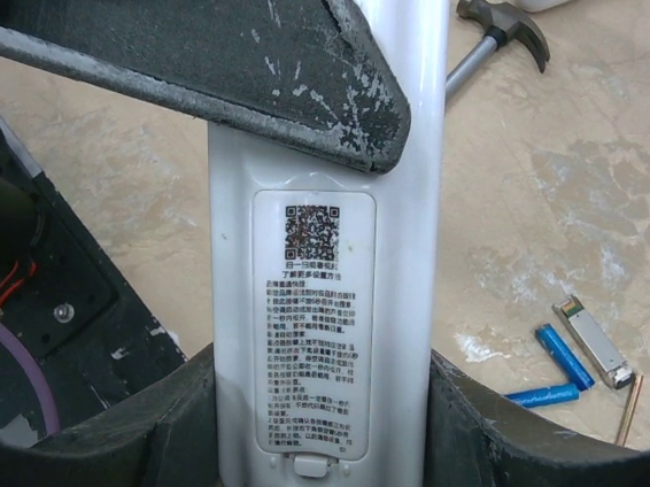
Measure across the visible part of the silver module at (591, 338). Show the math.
Real size ≈ 5.7 cm
Endpoints: (565, 300), (625, 385)
Apparent size = √((625 − 565)² + (385 − 300)²) = 104 px
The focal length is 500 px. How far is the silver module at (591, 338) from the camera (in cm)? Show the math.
Depth = focal length × real size ÷ apparent size = 500 × 5.7 ÷ 104 = 27.4 cm
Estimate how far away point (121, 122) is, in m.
0.389
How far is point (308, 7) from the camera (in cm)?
8.2
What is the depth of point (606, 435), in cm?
28.5
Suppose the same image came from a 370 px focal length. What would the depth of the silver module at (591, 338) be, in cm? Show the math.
Depth = focal length × real size ÷ apparent size = 370 × 5.7 ÷ 104 = 20.3 cm
